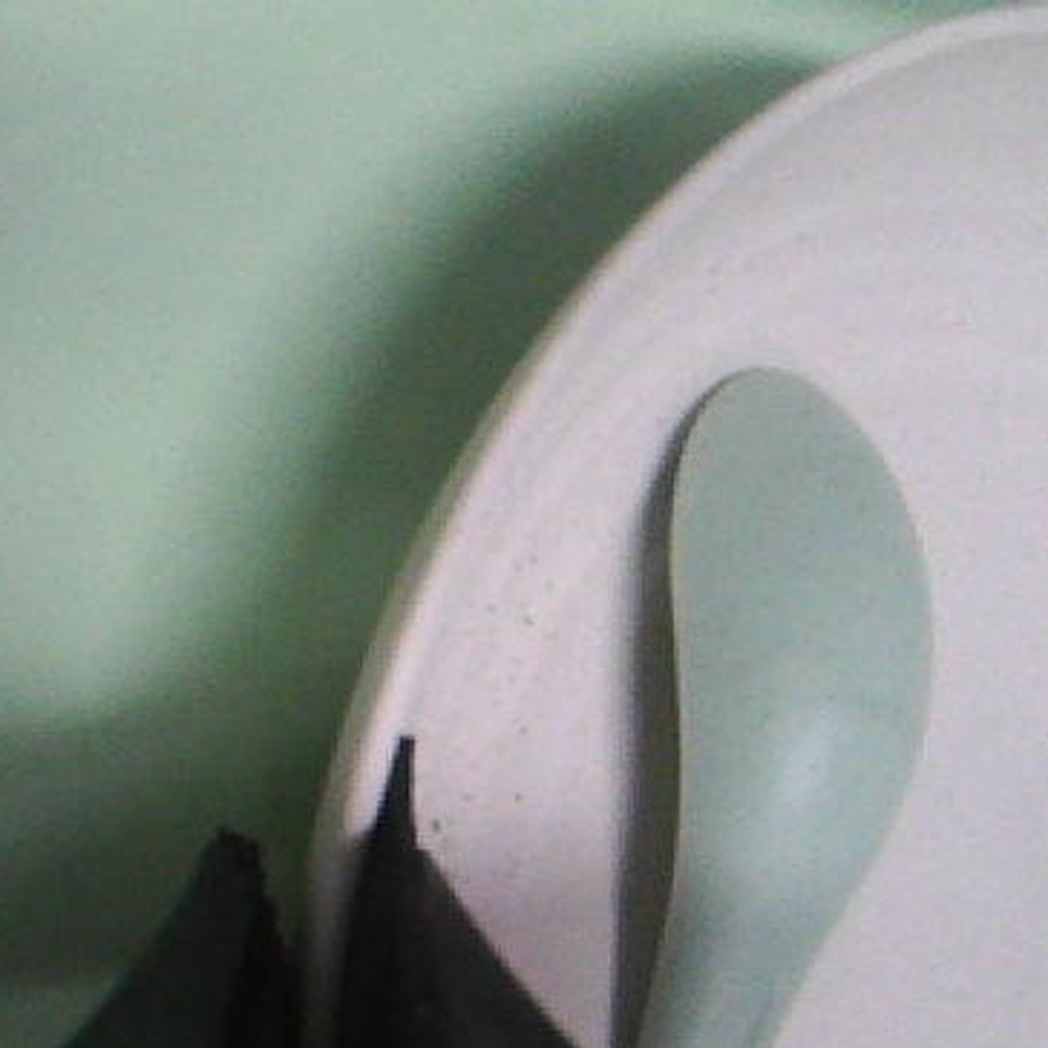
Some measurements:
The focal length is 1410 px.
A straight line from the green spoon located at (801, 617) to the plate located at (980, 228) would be 61 mm long.
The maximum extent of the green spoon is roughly 77 mm.
